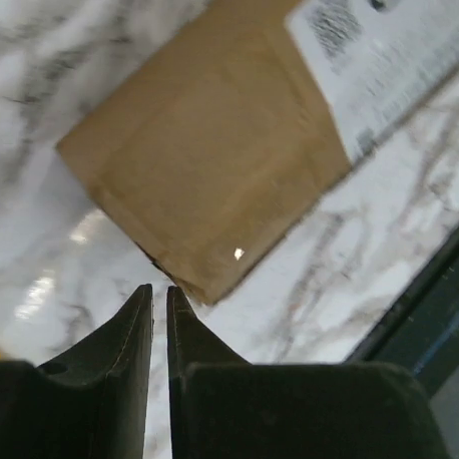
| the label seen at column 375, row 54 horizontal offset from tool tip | right: 3.1 inches |
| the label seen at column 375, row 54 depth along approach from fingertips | 2.4 inches |
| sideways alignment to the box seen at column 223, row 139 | right: 0.9 inches |
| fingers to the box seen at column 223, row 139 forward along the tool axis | 1.2 inches |
